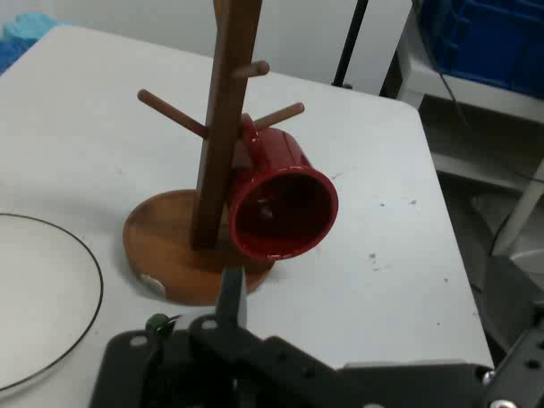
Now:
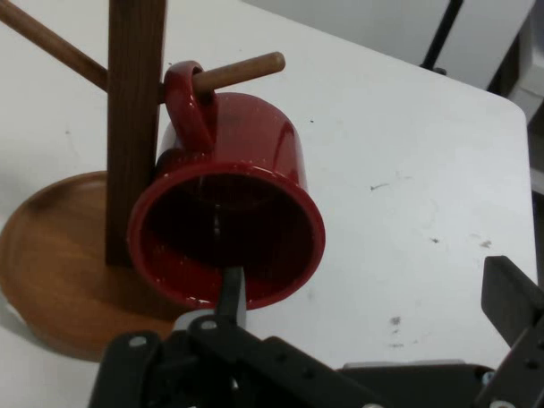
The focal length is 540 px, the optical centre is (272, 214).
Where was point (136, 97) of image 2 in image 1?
[225, 139]
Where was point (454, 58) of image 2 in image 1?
[353, 72]
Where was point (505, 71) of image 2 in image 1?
[390, 75]
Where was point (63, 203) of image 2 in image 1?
[149, 216]
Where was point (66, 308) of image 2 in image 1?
[181, 277]
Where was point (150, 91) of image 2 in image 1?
[233, 134]
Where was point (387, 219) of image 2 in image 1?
[349, 196]
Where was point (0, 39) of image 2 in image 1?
[37, 110]
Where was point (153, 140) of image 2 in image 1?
[230, 163]
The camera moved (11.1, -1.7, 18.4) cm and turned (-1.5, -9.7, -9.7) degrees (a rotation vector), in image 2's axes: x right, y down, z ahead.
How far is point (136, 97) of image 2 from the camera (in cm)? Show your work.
Match in image 1: (225, 139)
Lens distortion: small
With the camera's turn undone = (225, 139) rotated by (1.5, 9.7, 9.7) degrees = (331, 125)
Disparity in x = 331 − 136 = 195 px
Pixels from centre = 331 − 272 = 59 px
Depth = (focal length × move right − pixels from centre × move ahead) ÷ disparity = (540 × 11.1 − 59 × 18.4) ÷ 195 = (5994 − 1085.6) ÷ 195 = 4908.4 ÷ 195 = 25.2 cm
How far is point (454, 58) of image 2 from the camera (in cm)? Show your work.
Match in image 1: (353, 72)
Lens distortion: small
With the camera's turn undone = (353, 72) rotated by (1.5, 9.7, 9.7) degrees = (476, 75)
Disparity in x = 476 − 454 = 22 px
Pixels from centre = 476 − 272 = 204 px
Depth = (focal length × move right − pixels from centre × move ahead) ÷ disparity = (540 × 11.1 − 204 × 18.4) ÷ 22 = (5994 − 3753.6) ÷ 22 = 2240.4 ÷ 22 = 101.8 cm
